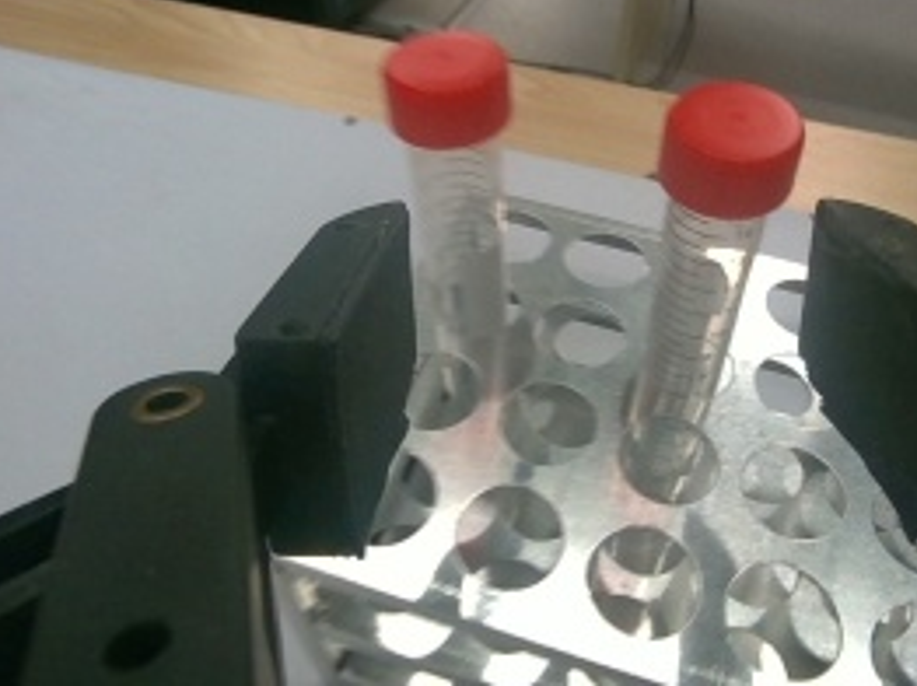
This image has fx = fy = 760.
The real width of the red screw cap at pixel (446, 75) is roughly 1.9 cm.
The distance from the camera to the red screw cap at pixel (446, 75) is 12.0 cm.
